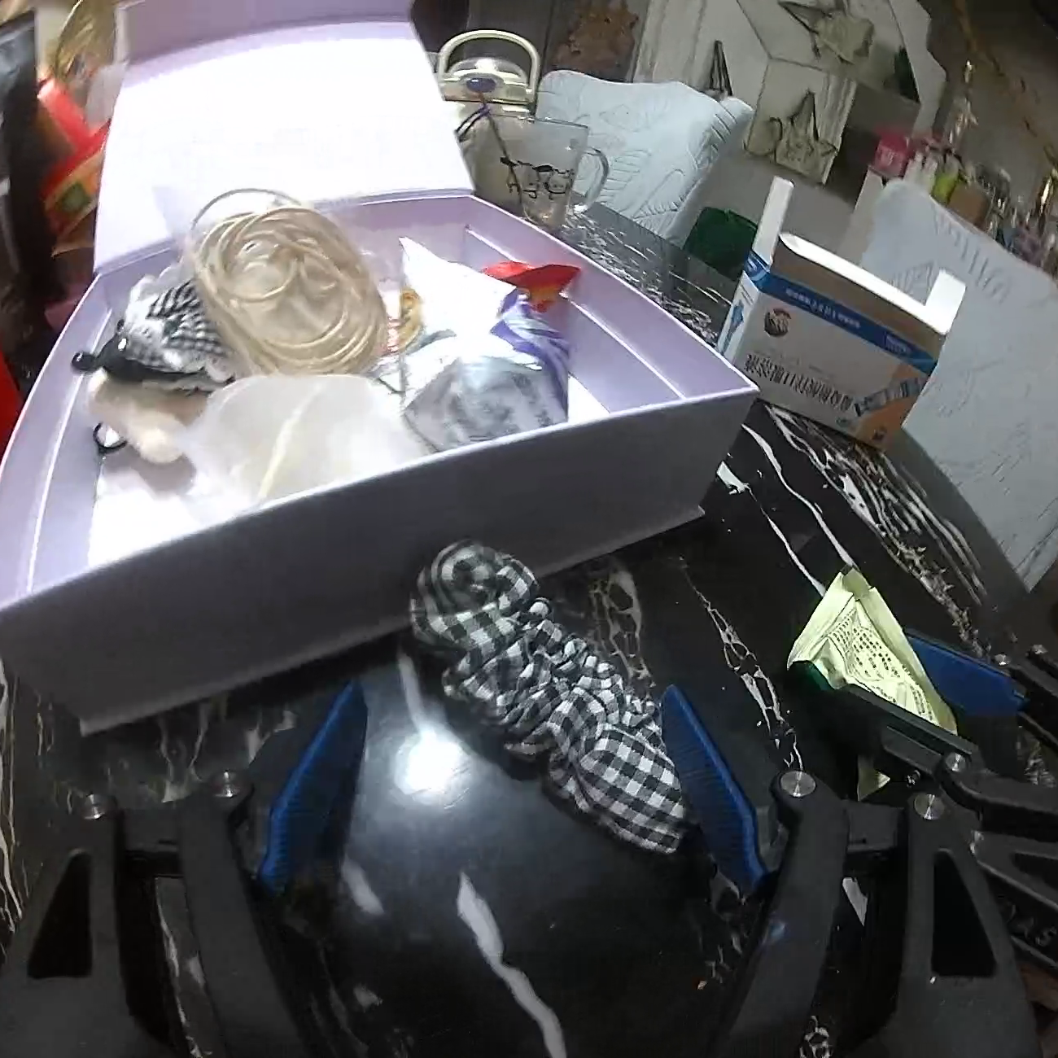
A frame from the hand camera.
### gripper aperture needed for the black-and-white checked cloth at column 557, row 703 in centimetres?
Around 3.1 centimetres, I'd say.

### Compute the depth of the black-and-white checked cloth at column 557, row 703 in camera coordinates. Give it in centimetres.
Maybe 10.8 centimetres.

